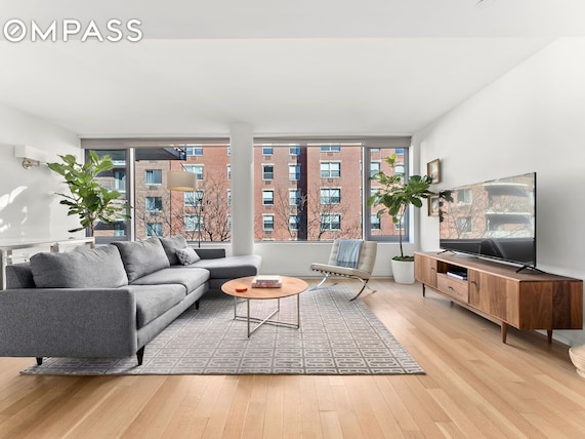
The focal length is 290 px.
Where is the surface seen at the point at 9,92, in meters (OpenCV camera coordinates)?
(-3.52, -1.58, 3.57)

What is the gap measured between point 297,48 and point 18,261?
177 inches

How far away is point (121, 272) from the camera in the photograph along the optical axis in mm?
2873

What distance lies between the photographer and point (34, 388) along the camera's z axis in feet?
6.27

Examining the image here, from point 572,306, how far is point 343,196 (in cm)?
368

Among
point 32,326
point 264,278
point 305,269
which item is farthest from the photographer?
point 305,269

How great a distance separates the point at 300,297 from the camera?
4.03 metres

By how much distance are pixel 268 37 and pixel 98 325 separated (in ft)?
7.70

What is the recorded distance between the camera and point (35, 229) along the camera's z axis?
4476 mm

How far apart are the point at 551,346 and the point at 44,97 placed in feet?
20.2

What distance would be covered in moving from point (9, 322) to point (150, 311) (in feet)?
3.02

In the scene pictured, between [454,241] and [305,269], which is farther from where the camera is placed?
[305,269]

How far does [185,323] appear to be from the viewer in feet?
10.0

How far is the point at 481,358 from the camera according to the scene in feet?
7.63

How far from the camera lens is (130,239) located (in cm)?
551

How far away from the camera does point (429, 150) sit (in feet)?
16.2

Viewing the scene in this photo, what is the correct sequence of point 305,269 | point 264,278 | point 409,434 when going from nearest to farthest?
point 409,434, point 264,278, point 305,269

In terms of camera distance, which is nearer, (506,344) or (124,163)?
(506,344)

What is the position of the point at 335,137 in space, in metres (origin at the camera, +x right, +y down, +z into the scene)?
(0.79, -1.51, 5.44)

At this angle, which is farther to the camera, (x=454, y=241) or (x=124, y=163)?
(x=124, y=163)

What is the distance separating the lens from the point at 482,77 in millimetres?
3316

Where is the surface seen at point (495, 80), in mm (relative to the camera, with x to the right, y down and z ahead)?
(2325, -1594, 3398)

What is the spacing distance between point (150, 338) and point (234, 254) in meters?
2.74
